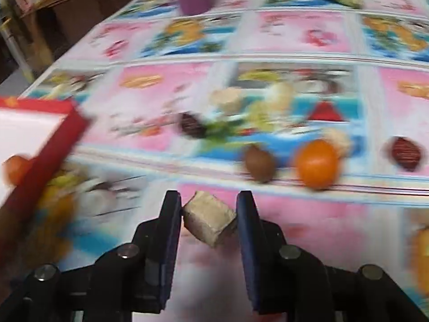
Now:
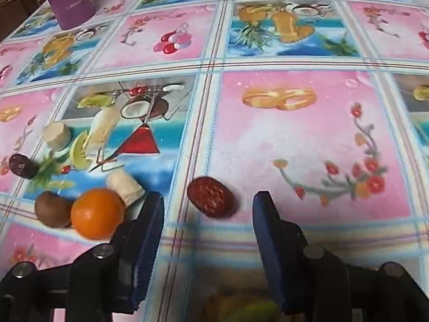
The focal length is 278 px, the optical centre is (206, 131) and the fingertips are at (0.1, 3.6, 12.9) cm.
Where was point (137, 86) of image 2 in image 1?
[300, 68]
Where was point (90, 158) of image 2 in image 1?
[274, 122]
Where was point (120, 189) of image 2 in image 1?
[338, 142]
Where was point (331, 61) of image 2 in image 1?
out of view
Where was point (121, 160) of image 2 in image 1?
[314, 125]
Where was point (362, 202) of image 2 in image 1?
out of view
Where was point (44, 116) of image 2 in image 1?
[199, 85]
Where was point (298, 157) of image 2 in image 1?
out of view
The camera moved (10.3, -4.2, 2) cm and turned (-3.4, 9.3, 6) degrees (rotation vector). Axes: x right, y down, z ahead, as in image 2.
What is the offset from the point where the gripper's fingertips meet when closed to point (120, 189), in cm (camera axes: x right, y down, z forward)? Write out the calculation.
Match in image 1: (338, 142)
Lens distortion: too large to triangulate
Depth by eye ~ 14.8 cm
Right of the camera ~ -4.8 cm
Down from the camera ~ 3.3 cm
Offset = (right, down, depth) - fingertips = (-4.8, 3.3, 14.8) - (0.1, 3.6, 12.9) = (-4.9, -0.3, 1.9) cm
Between the fingers? no
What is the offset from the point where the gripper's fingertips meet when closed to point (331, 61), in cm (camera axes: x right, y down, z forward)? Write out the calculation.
Match in image 1: out of view, so can't triangulate
Depth by eye ~ 21.4 cm
Right of the camera ~ 10.7 cm
Down from the camera ~ -5.9 cm
Offset = (right, down, depth) - fingertips = (10.7, -5.9, 21.4) - (0.1, 3.6, 12.9) = (10.6, -9.5, 8.5) cm
Between the fingers? no
